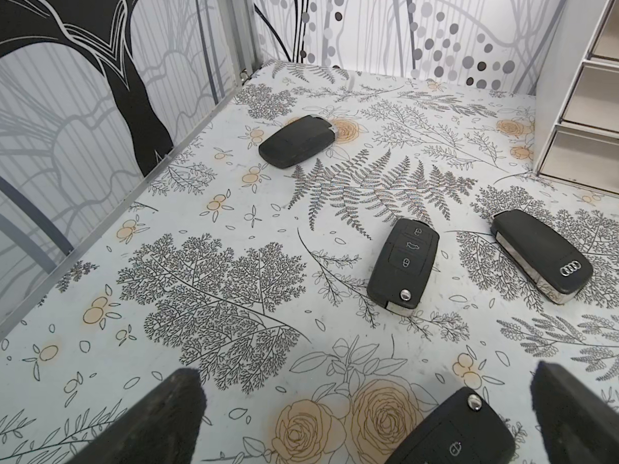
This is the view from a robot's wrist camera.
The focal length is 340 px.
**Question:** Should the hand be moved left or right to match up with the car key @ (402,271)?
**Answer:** right

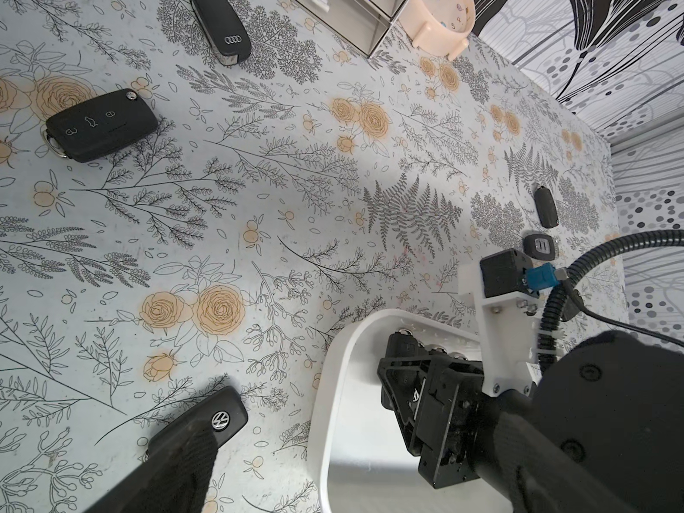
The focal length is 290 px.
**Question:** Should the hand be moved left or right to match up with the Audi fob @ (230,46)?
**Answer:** left

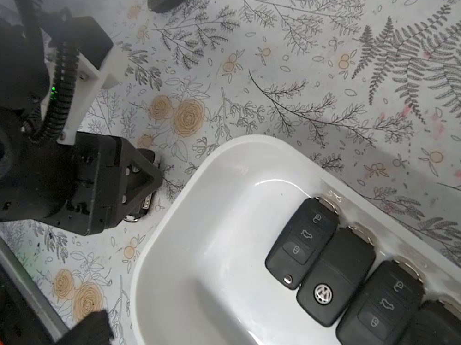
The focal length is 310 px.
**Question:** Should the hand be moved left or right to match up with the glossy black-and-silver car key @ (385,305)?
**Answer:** right

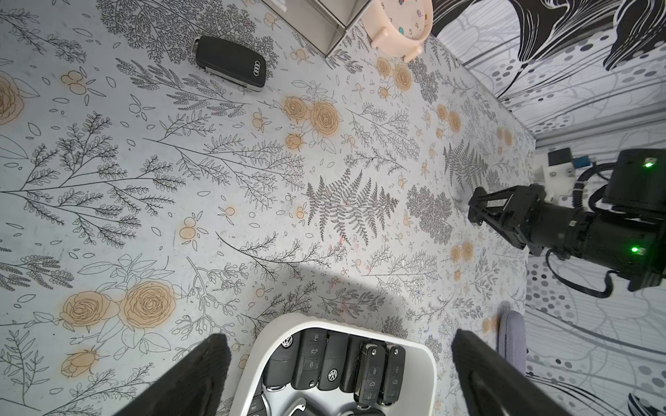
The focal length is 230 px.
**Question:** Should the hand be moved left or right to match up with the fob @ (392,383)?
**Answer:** right

